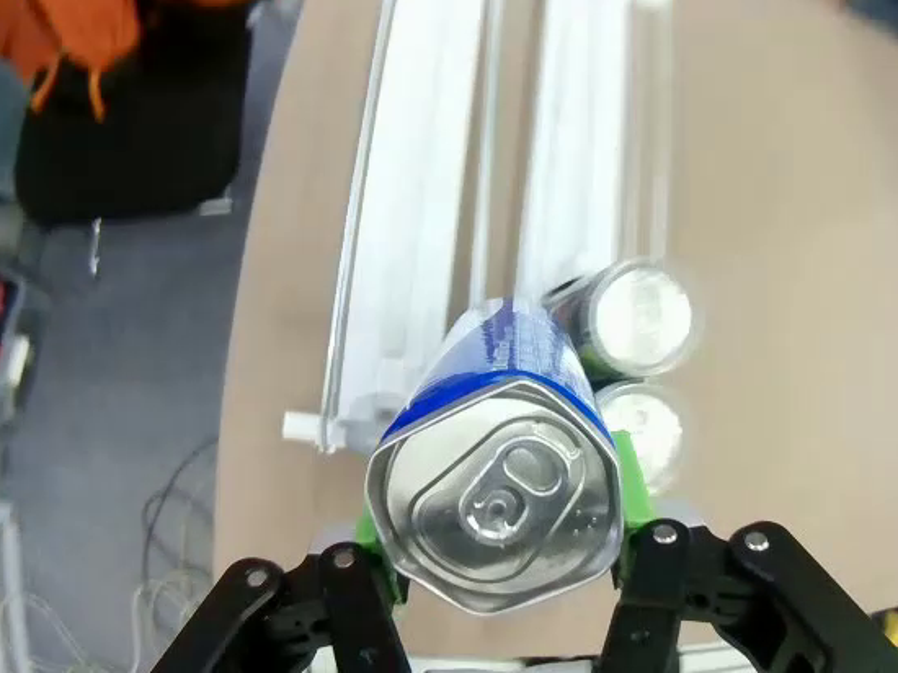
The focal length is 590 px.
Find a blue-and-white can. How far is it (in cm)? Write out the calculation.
Pixel: (492, 476)
Edges: (370, 508), (600, 416)
Apparent size = √((600 − 370)² + (508 − 416)²) = 248 px
Actual size ≈ 5.0 cm
Distance = focal length × actual size / apparent size = 590 × 5.0 / 248 = 11.9 cm
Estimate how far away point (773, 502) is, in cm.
43.3
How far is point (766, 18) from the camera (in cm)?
46.2
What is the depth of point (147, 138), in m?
0.845
